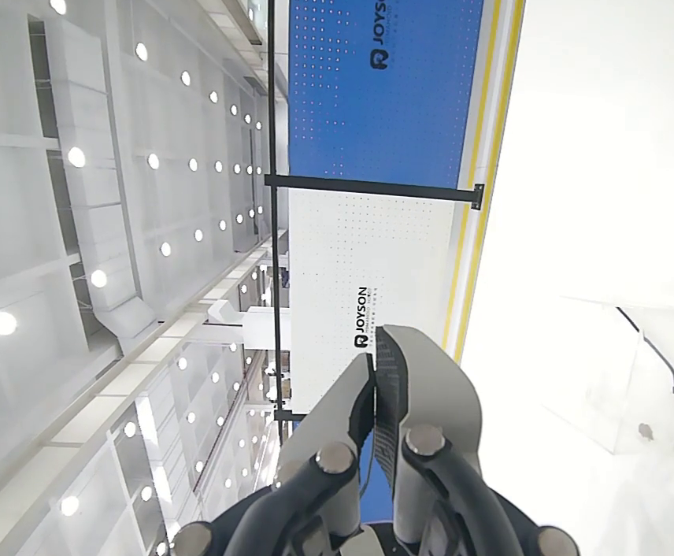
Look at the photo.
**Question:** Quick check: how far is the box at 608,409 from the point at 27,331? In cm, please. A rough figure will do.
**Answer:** 470cm

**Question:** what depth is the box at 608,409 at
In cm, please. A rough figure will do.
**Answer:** 27cm

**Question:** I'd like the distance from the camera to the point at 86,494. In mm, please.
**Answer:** 3788mm

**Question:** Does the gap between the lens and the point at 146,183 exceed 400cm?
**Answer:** yes

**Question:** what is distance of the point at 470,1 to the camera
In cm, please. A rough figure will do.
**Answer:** 188cm

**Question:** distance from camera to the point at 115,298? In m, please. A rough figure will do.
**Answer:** 5.21m

